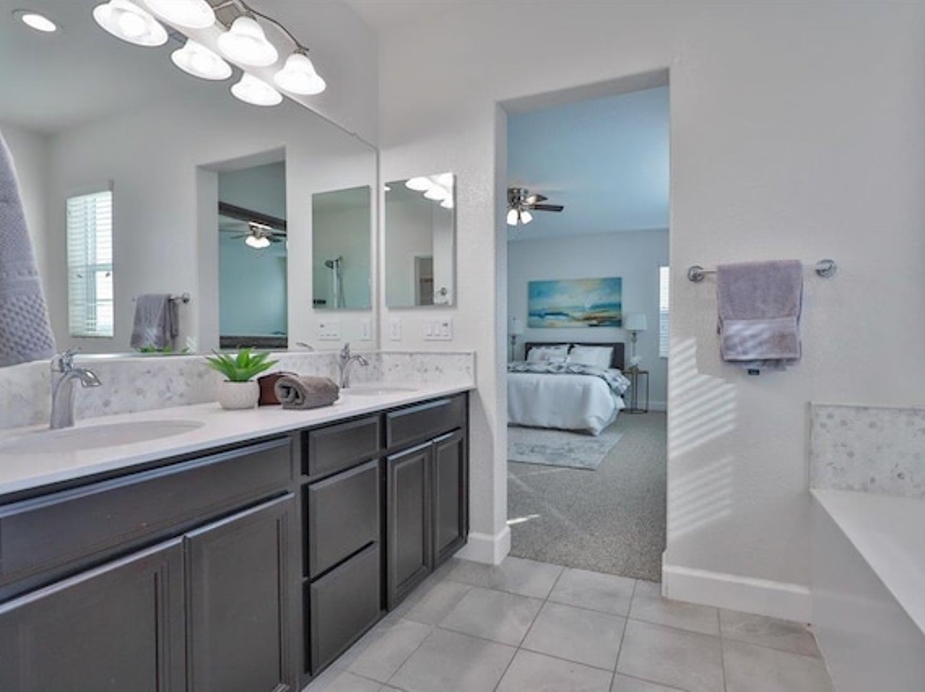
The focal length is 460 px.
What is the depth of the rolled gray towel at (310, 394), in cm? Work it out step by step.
Opposite edges: (274, 390), (339, 395)
Actual size ≈ 21.2 cm
Apparent size = sqrt((339 - 274)^2 + (395 - 390)^2) = 65 px
Depth = focal length * actual size / apparent size = 460 * 21.2 / 65 = 150.0 cm
